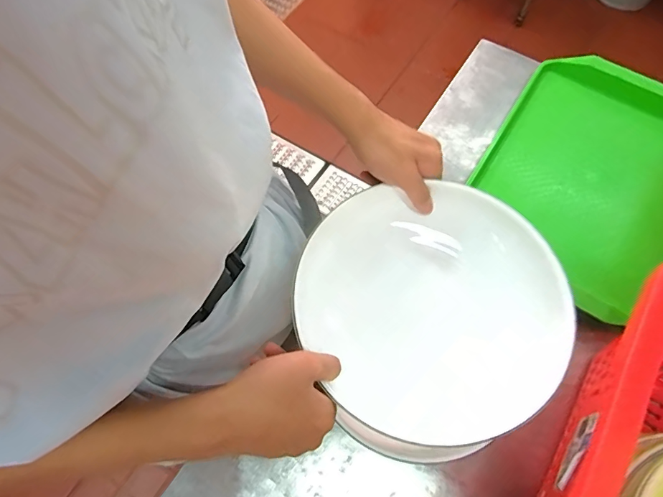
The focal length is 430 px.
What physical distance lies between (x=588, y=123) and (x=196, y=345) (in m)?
0.71

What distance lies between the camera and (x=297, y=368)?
1.043 ft

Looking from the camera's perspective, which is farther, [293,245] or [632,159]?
[632,159]

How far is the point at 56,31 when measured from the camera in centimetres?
17.6

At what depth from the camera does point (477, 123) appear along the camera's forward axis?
68.2 cm

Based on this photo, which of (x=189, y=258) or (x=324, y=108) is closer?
(x=189, y=258)

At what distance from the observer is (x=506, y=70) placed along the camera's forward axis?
2.377ft

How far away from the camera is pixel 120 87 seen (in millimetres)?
206

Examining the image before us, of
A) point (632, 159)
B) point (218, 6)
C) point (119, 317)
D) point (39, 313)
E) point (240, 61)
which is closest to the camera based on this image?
point (39, 313)

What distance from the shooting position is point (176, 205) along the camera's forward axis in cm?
25.7

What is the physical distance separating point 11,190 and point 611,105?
809mm

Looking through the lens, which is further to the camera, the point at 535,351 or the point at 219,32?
the point at 535,351

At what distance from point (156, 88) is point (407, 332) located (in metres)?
0.33

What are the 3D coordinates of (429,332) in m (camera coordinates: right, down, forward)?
(0.101, 0.087, 0.438)

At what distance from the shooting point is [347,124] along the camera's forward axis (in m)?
0.41

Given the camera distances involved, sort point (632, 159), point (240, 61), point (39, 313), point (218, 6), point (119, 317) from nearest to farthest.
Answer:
point (39, 313) → point (119, 317) → point (218, 6) → point (240, 61) → point (632, 159)

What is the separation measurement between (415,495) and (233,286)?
0.32 meters

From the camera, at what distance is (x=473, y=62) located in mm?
738

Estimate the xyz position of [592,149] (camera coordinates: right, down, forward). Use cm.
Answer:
(43.9, -16.6, 71.9)

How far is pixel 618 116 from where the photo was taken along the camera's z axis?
69.3 centimetres

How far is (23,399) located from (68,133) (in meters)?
0.16

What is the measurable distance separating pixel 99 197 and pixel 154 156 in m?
0.04

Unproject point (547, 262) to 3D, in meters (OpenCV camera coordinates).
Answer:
(0.201, 0.013, 0.398)
